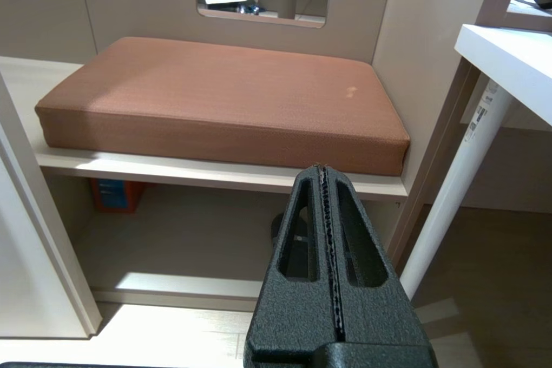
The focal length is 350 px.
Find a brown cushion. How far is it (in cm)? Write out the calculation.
Location: (221, 97)
Opposite edges: (53, 88), (399, 118)
Size in the image = sqrt((399 - 53)^2 + (118 - 88)^2) = 347 px
True size: about 65.1 cm
Depth = focal length * true size / size in the image = 350 * 65.1 / 347 = 65.7 cm
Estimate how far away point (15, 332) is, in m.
0.766
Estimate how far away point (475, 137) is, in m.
0.475
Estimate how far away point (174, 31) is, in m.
0.903
